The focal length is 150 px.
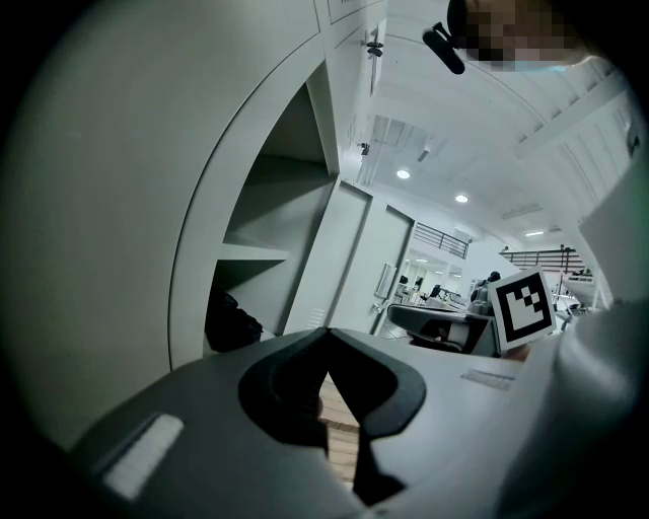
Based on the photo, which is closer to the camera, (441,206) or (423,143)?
(423,143)

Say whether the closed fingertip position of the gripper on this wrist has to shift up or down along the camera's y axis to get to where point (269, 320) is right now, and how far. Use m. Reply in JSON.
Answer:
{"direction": "down", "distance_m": 0.105}

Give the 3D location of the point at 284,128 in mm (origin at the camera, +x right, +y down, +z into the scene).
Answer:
(-77, -241, 230)

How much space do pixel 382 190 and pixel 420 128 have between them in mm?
2493

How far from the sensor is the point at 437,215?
4501 mm

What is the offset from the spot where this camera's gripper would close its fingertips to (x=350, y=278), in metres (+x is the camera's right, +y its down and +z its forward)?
(0.049, -0.005, 0.242)

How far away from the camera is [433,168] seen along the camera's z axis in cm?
359.0

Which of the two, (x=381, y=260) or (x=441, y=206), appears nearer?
(x=381, y=260)

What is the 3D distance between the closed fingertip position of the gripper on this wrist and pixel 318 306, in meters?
0.252

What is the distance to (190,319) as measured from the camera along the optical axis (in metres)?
0.072

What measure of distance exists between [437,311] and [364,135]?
21.53 inches

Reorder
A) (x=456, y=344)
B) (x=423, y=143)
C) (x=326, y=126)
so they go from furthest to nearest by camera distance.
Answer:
(x=423, y=143), (x=326, y=126), (x=456, y=344)

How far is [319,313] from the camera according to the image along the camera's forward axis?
1.163 feet

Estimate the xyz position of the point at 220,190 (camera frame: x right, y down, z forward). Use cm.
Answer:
(-5.7, -3.6, 6.9)

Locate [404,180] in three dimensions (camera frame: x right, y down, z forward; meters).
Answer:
(2.631, -2.584, 4.524)

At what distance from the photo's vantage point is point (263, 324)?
0.353m

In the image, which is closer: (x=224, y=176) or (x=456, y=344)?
(x=224, y=176)

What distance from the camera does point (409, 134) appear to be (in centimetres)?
317.4

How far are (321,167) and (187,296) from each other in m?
0.370

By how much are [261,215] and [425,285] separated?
5.888 meters

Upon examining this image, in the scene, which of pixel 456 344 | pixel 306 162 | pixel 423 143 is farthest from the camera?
pixel 423 143

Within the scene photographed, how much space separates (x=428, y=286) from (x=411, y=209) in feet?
9.155

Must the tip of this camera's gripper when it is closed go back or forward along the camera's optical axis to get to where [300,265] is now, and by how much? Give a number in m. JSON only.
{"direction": "forward", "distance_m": 0.235}

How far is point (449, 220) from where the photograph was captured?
4.401 metres

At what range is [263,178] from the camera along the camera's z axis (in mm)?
362

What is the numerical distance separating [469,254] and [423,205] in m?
2.414

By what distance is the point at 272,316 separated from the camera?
0.351 meters
